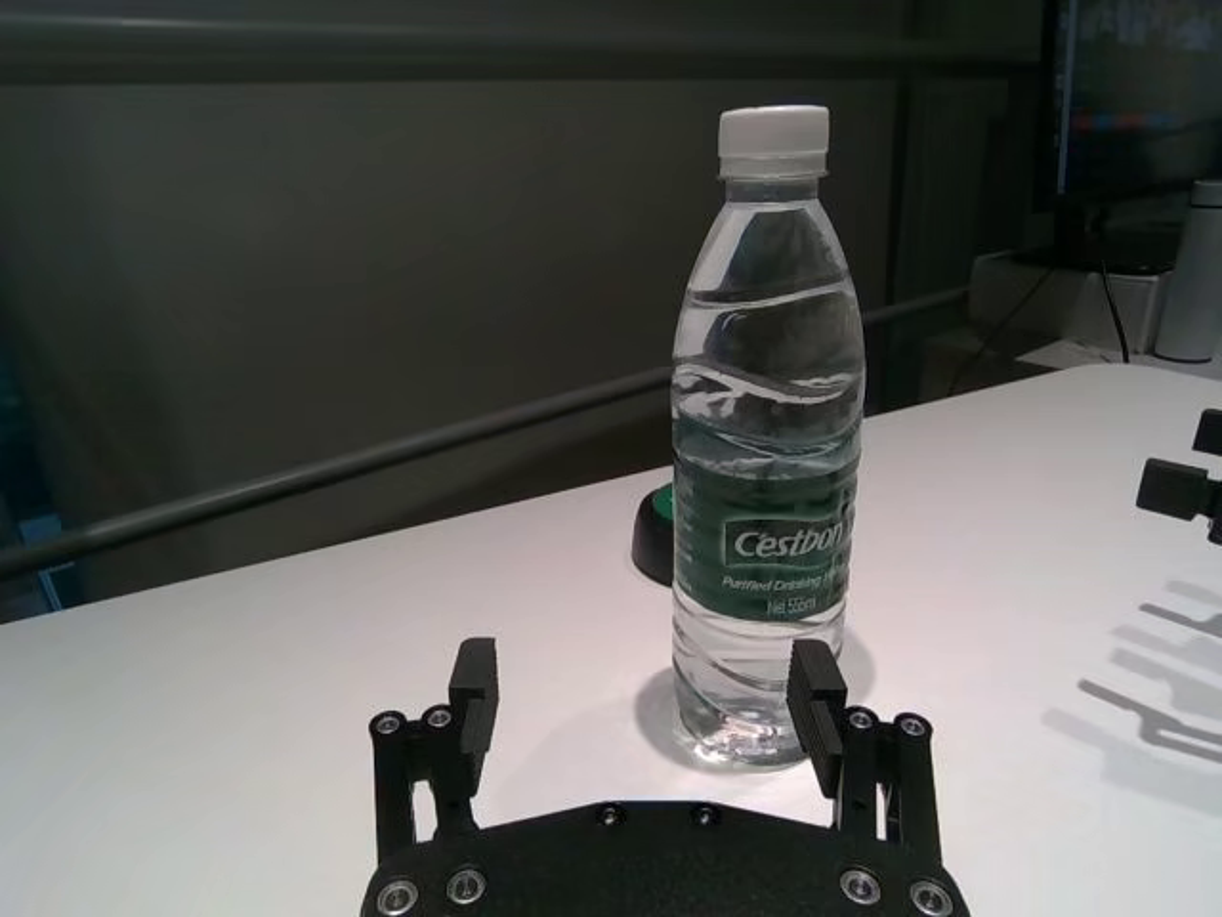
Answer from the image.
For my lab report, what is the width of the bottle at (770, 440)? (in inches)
Close to 2.4in.
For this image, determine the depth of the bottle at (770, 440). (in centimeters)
Roughly 23.4cm.
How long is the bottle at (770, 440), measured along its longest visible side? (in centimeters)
About 22.7cm, I think.
